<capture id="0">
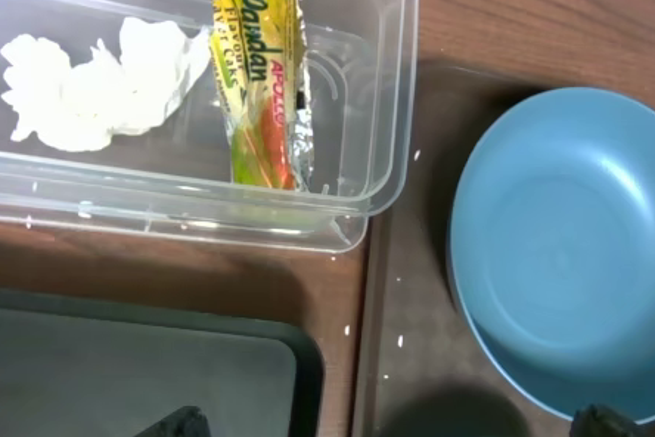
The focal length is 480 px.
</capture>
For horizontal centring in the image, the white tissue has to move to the right.
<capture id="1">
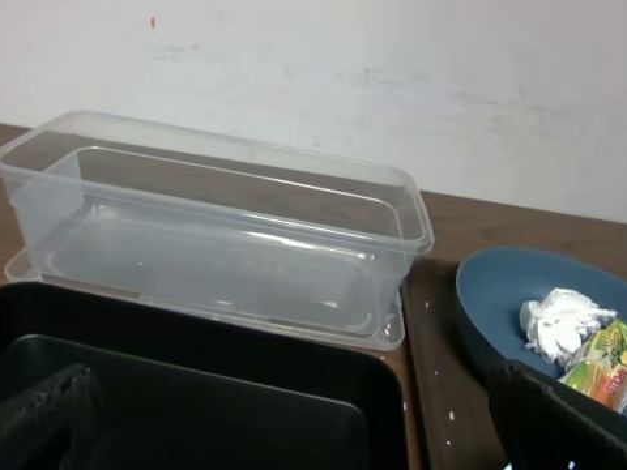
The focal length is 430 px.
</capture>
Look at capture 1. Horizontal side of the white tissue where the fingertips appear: left
